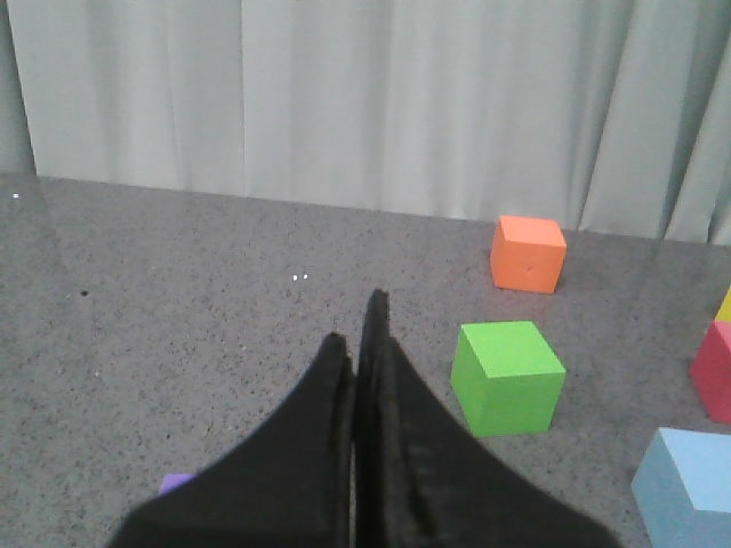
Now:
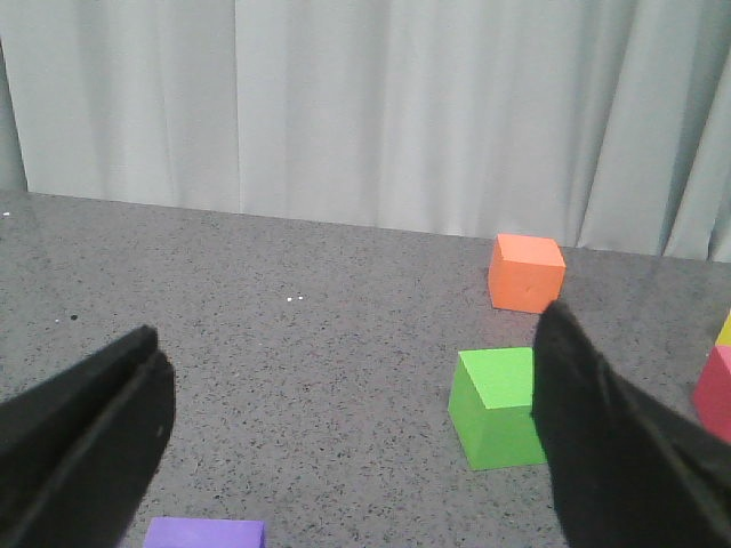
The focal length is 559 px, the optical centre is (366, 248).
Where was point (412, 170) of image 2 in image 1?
[416, 154]
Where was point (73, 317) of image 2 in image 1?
[83, 293]
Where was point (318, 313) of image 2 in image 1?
[323, 291]
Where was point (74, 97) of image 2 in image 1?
[83, 81]
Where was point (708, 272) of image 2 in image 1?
[708, 254]
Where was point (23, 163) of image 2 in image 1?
[32, 147]
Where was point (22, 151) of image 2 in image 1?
[31, 134]
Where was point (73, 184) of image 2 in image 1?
[81, 167]
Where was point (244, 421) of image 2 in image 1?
[252, 391]
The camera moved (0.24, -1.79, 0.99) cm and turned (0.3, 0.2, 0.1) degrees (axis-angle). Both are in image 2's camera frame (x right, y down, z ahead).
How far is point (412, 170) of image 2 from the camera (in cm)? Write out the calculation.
In image 1: (416, 154)
Lens distortion: small
With the camera's turn undone = (416, 154) rotated by (-0.3, -0.2, -0.1) degrees = (414, 157)
Parallax in y = 157 - 170 = -13 px
Pixels from centre = 157 - 248 = -91 px
Depth = (focal length · move down - pixels from centre · move ahead) / parallax = (559 · (-1.79) - (-91) · 0.99) / (-13) = (-1000.61 - (-90.09)) / (-13) = -910.52 / (-13) = 70.0 cm
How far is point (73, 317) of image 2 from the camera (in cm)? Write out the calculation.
In image 1: (83, 293)
Lens distortion: small
With the camera's turn undone = (83, 293) rotated by (-0.3, -0.2, -0.1) degrees = (81, 297)
Parallax in y = 297 - 317 = -20 px
Pixels from centre = 297 - 248 = 49 px
Depth = (focal length · move down - pixels from centre · move ahead) / parallax = (559 · (-1.79) - 49 · 0.99) / (-20) = (-1000.61 - 48.51) / (-20) = -1049.12 / (-20) = 52.5 cm
